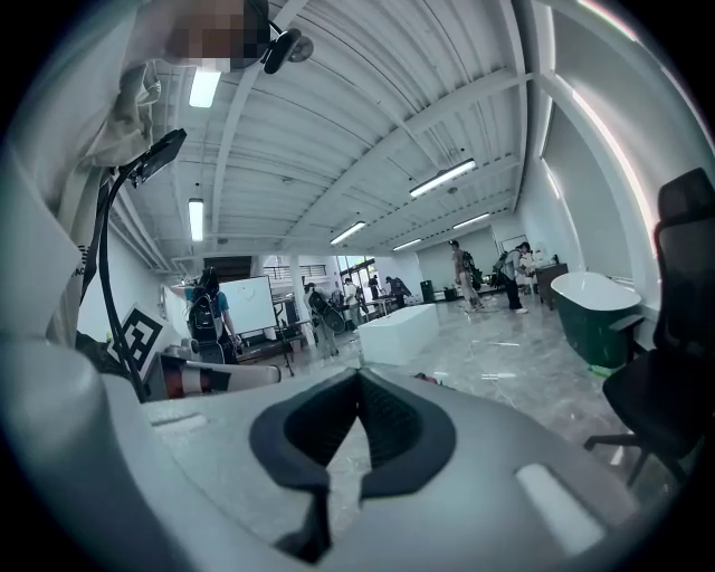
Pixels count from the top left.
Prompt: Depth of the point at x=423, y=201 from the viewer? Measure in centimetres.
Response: Roughly 346.2 centimetres

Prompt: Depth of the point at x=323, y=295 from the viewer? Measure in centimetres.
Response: Roughly 311.2 centimetres

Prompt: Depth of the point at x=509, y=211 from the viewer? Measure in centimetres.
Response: Roughly 361.7 centimetres

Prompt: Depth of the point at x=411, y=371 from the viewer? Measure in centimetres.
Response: Roughly 182.7 centimetres

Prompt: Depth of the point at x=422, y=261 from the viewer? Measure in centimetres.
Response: Roughly 526.7 centimetres

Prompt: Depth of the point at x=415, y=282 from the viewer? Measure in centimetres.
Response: Roughly 501.7 centimetres

